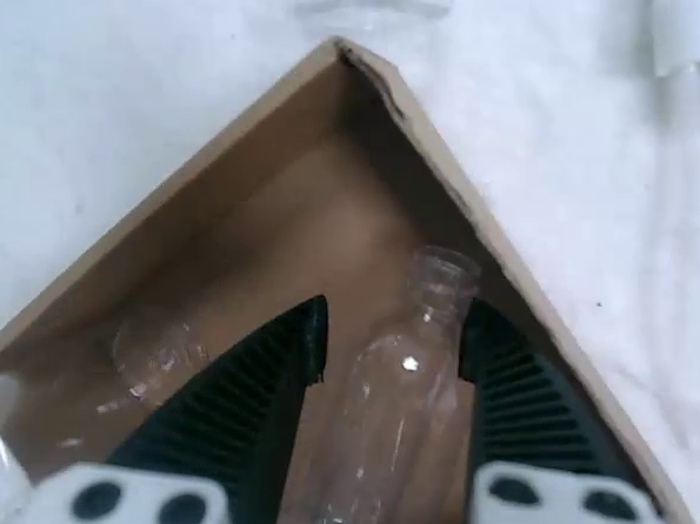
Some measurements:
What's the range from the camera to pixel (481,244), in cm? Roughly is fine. 17 centimetres
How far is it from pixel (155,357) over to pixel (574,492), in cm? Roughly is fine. 17 centimetres
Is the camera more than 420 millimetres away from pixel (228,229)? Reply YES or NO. NO
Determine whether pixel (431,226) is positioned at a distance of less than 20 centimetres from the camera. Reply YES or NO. YES
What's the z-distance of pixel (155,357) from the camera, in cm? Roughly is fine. 21 centimetres
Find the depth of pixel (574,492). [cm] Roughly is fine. 8 centimetres
